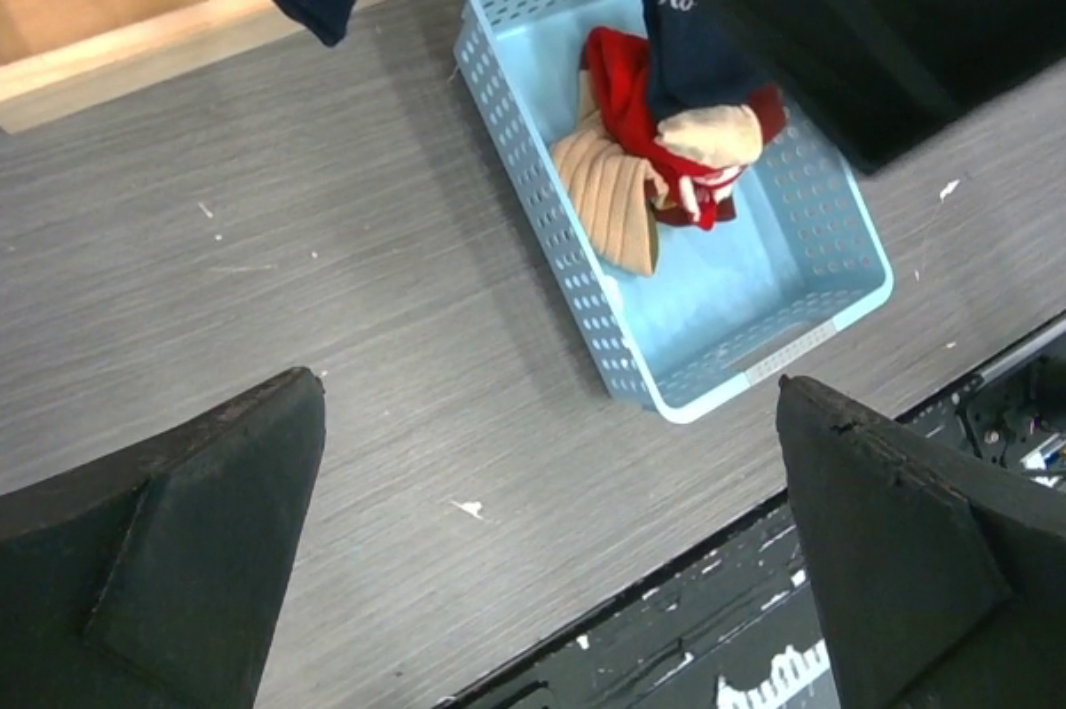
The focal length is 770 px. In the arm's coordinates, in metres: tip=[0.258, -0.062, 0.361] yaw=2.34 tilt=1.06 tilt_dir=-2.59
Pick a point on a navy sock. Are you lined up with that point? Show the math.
Navy sock: at (703, 75)
Where the gripper would land if it went straight down: (354, 396)
Gap right in the picture: about 0.195 m
Gap up in the picture: about 0.198 m
Picture right, in the arm's axes = (cos(yaw), sin(yaw)) = (cos(2.34), sin(2.34)) = (-0.696, 0.718)
Picture up, in the arm's axes = (-sin(yaw), cos(yaw)) = (-0.718, -0.696)
Move = gap right * picture right + gap up * picture up = 0.195 * (-0.696, 0.718) + 0.198 * (-0.718, -0.696) = (-0.278, 0.002) m
Goal = tip + move = (0.258, -0.062) + (-0.278, 0.002) = (-0.020, -0.060) m
Length of the move = sqrt((-0.278)^2 + 0.002^2) = 0.278 m
Lined up (within 0.02 m)? 0.278 >= 0.02, so no
